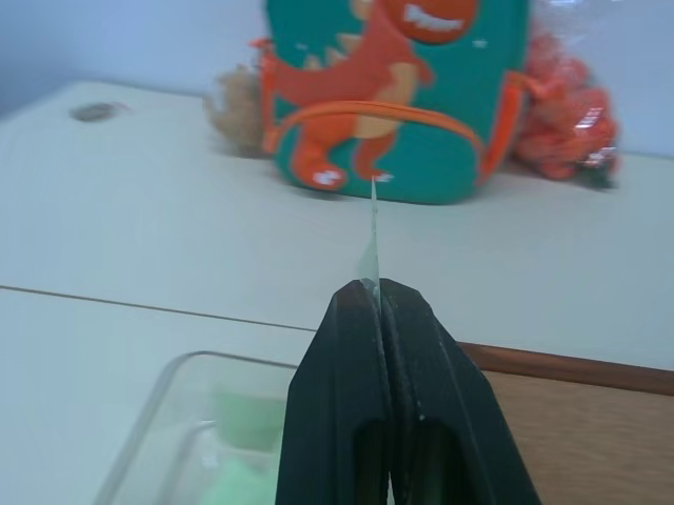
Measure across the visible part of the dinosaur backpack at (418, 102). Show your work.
Physical size ≈ 22.4 cm
Edges: (263, 102), (522, 102)
Apparent size = 522 - 263 = 259 px
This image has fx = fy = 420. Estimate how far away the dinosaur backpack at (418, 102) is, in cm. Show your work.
Distance = focal length * physical size / apparent size = 420 * 22.4 / 259 = 36.3 cm
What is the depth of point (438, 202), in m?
0.394
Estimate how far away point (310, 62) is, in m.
0.330
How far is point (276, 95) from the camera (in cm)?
35.2
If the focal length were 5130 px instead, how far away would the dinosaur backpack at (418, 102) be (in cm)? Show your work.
Distance = focal length * physical size / apparent size = 5130 * 22.4 / 259 = 443.7 cm
